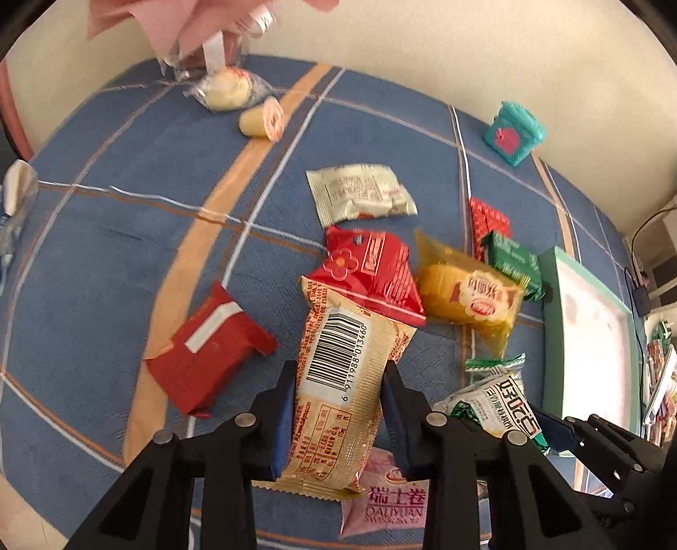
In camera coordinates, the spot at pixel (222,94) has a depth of 0.240 meters.
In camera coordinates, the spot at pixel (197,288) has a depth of 0.176 meters.
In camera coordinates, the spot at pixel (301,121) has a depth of 0.279 meters.
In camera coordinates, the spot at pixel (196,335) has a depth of 0.142 meters.
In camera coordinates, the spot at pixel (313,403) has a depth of 0.097 meters.
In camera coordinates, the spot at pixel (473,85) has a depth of 0.384 meters.
